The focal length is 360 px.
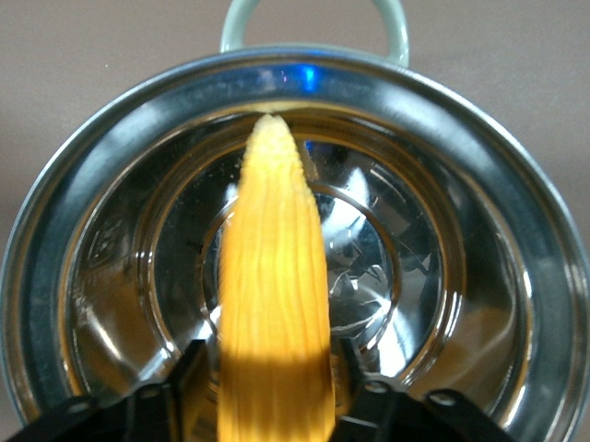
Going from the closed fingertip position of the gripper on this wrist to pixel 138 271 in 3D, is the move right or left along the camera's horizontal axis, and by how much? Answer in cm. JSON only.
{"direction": "left", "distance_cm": 7.8}

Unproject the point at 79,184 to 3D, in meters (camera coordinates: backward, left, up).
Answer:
(-0.135, 0.083, 0.014)

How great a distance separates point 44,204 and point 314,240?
105 mm

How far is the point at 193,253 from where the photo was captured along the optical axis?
21.9 centimetres

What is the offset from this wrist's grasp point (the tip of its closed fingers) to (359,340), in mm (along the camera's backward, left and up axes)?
(-62, -51, -15)

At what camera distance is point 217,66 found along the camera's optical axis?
11.9 centimetres

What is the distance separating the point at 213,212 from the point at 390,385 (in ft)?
0.457

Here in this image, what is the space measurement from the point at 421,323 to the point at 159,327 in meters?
0.157

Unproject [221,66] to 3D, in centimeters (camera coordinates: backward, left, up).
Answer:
(-11.9, 2.5, 5.2)

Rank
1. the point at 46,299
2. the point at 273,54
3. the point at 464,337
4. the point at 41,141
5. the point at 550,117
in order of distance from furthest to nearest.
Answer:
the point at 41,141 > the point at 550,117 > the point at 464,337 > the point at 46,299 > the point at 273,54

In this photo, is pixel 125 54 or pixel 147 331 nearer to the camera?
pixel 147 331

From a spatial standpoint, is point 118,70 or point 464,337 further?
point 118,70

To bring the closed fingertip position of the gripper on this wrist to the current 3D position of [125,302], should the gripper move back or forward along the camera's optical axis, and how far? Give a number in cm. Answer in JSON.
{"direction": "forward", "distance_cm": 3.0}

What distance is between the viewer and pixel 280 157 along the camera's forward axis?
149 mm

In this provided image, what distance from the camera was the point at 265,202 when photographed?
0.481 feet

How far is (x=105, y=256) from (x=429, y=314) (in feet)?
0.588

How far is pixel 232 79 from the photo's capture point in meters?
0.122

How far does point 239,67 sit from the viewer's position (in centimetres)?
12.1

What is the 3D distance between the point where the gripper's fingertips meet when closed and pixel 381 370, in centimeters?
8.9

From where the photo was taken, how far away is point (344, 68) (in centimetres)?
12.1

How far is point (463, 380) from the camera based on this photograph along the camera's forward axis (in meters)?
0.178

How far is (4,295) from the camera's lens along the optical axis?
133mm

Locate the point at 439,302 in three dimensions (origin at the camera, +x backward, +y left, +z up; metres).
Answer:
(-0.205, -0.082, -0.046)

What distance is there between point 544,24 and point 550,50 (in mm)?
17

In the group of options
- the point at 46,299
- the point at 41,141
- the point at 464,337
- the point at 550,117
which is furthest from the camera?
the point at 41,141

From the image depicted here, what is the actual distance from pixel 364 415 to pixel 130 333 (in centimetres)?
14.8

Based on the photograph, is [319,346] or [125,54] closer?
[319,346]
